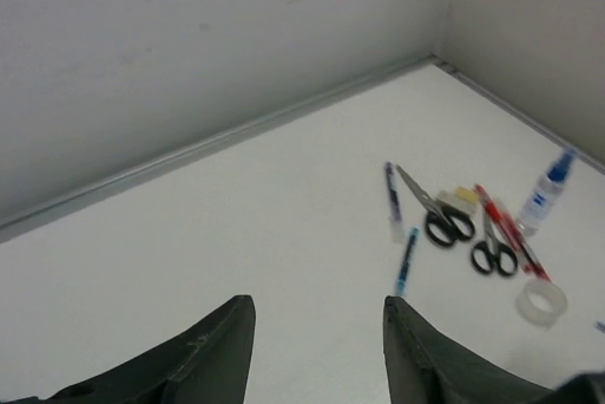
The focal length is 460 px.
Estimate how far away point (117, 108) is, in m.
0.58
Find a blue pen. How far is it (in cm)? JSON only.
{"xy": [414, 230], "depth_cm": 58.2}
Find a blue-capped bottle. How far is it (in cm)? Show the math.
Location: (550, 186)
Endpoints: (524, 232), (571, 148)
Size in the image = √((571 − 524)² + (232 − 148)²) = 96 px
Real size ≈ 12.2 cm
Depth = focal length × real size / size in the image = 460 × 12.2 / 96 = 58.5 cm
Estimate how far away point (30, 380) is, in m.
0.42
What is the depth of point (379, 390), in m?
0.45
